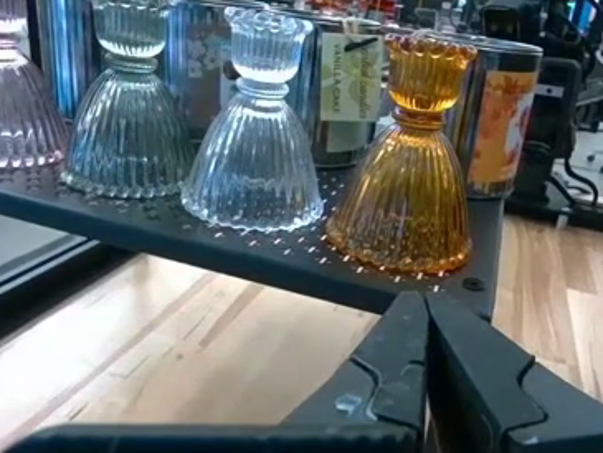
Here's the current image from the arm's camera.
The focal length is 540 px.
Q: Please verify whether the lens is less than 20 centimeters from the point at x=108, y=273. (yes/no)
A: No.
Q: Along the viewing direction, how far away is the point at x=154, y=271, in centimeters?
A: Roughly 47.9 centimeters.
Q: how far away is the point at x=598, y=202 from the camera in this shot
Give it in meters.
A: Roughly 0.697 meters.
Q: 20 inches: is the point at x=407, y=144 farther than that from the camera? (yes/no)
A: No.
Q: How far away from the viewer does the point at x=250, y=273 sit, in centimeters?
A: Roughly 22.2 centimeters.
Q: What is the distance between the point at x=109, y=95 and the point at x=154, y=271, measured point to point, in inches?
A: Roughly 9.5 inches.
